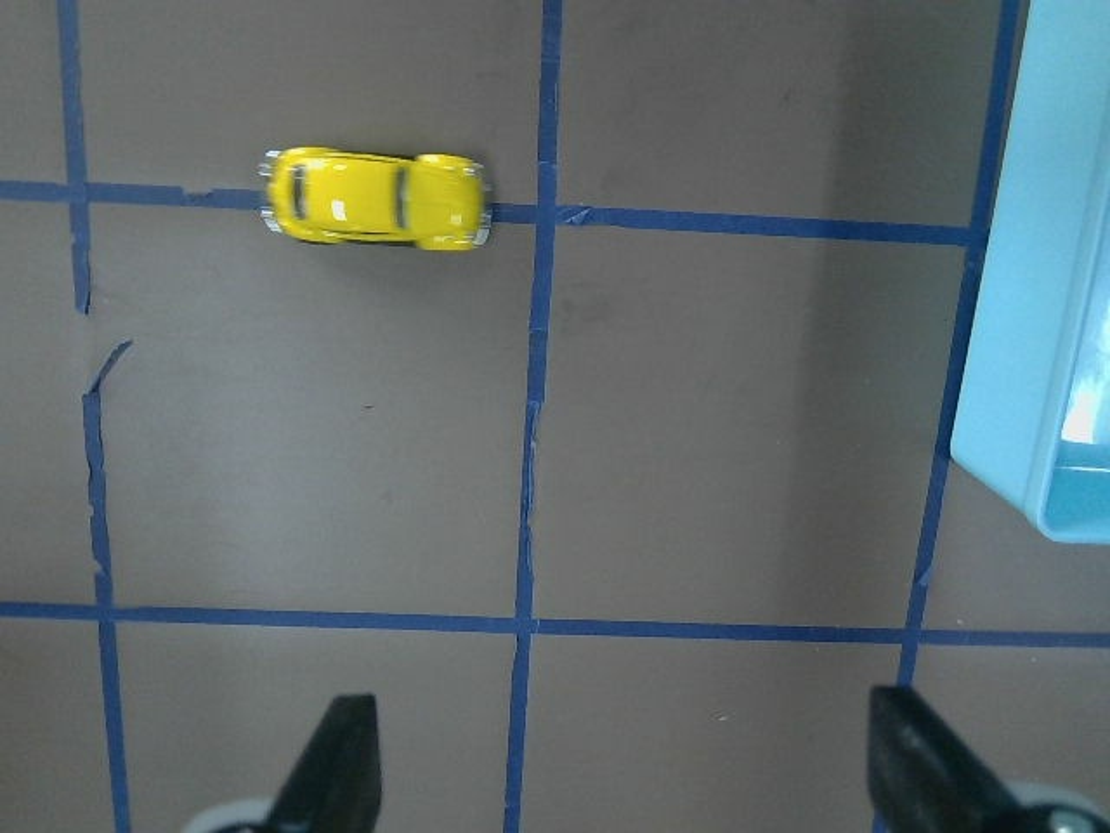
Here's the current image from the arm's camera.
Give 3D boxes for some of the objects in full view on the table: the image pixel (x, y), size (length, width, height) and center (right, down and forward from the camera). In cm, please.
yellow toy car: [313, 195]; [11.8, 4.6, 3.1]; [-9.4, -11.2, 41.4] cm

